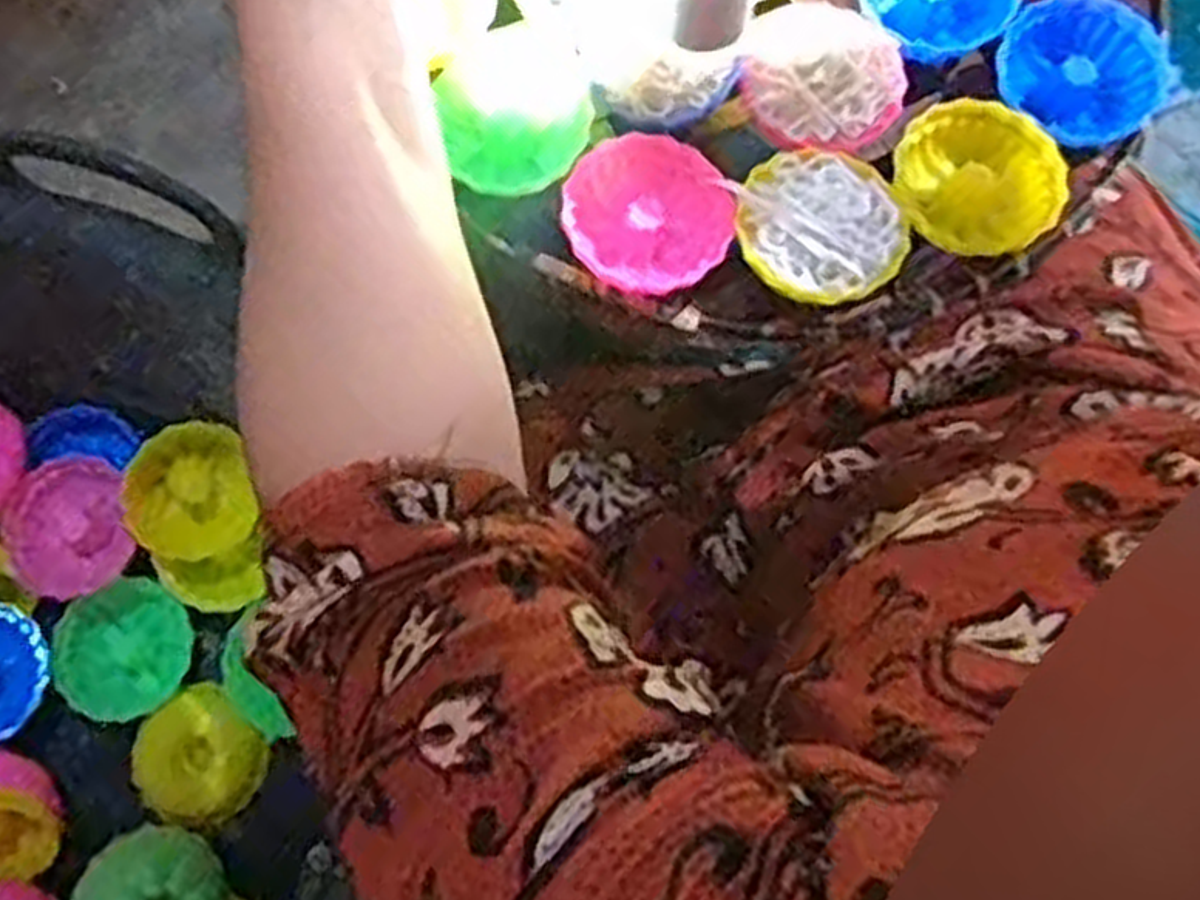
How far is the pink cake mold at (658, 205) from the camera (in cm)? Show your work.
Endpoints: (560, 215), (737, 215)
Real size ≈ 6.6 cm
Apparent size = 737 − 560 = 177 px
Focal length ≈ 1220 px
Distance from the camera = focal length × real size ÷ apparent size = 1220 × 6.6 ÷ 177 = 45.5 cm
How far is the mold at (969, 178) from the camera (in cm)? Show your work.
Endpoints: (891, 185), (1069, 185)
Real size ≈ 6.8 cm
Apparent size = 1069 − 891 = 178 px
Distance from the camera = focal length × real size ÷ apparent size = 1220 × 6.8 ÷ 178 = 46.6 cm
